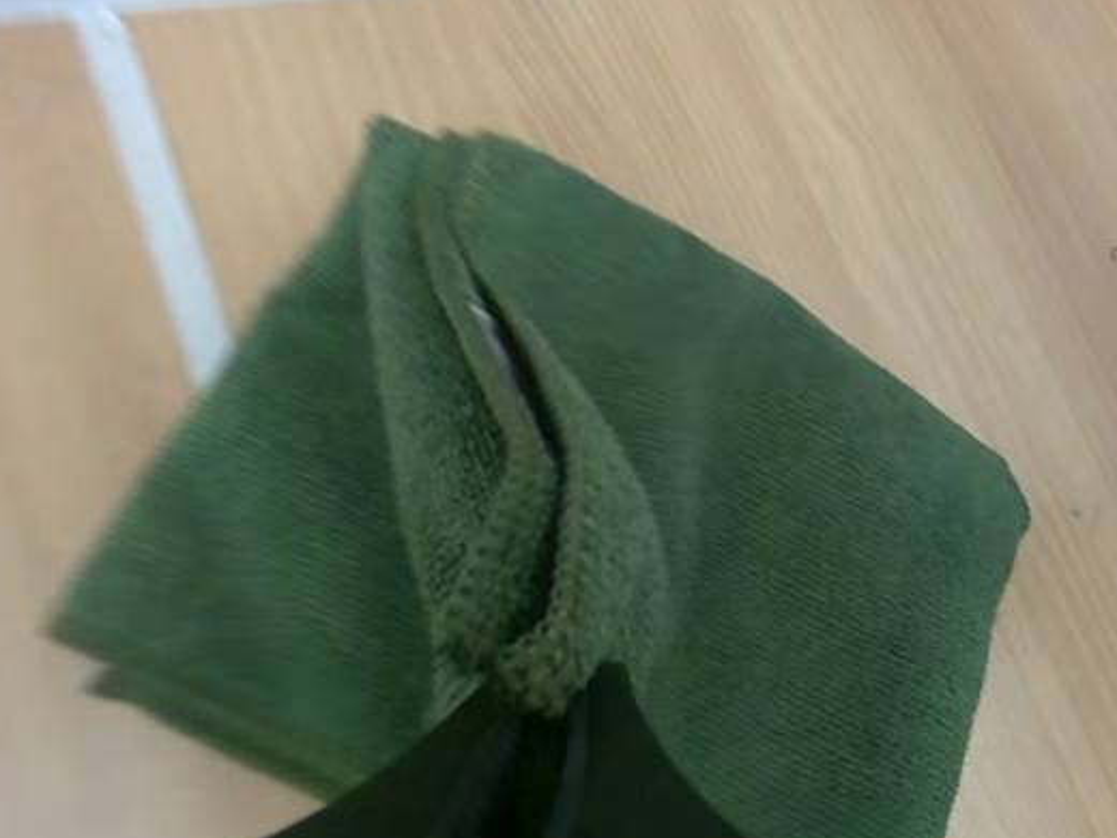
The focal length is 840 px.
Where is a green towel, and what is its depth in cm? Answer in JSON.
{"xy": [533, 536], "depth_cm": 12.6}
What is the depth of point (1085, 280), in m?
0.307
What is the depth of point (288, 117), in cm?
22.3
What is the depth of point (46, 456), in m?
0.186
